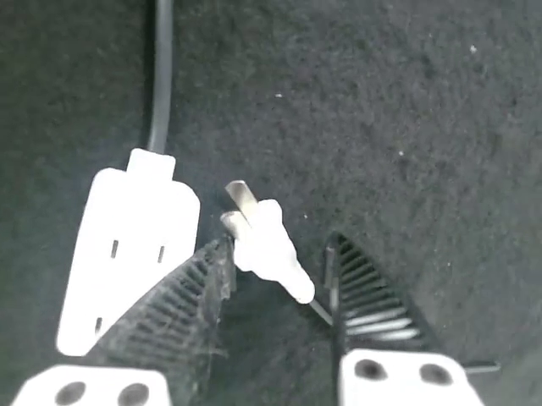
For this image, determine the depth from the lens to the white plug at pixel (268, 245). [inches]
5.0 inches.
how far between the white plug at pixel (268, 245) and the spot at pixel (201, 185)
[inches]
1.2 inches.
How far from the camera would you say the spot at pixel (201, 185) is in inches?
4.6 inches.
